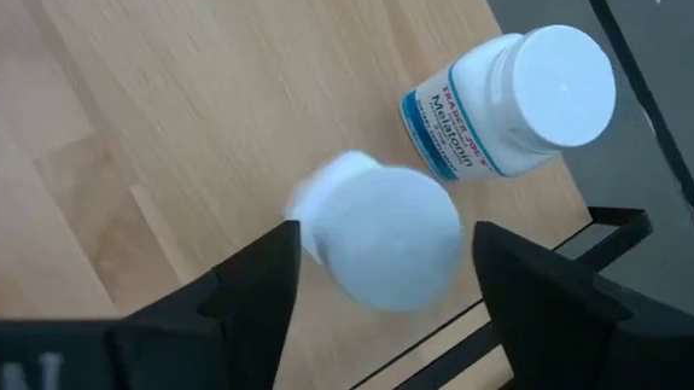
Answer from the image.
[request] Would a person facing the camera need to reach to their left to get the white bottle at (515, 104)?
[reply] Yes
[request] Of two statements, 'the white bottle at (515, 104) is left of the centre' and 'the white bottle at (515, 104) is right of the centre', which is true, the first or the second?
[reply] The second
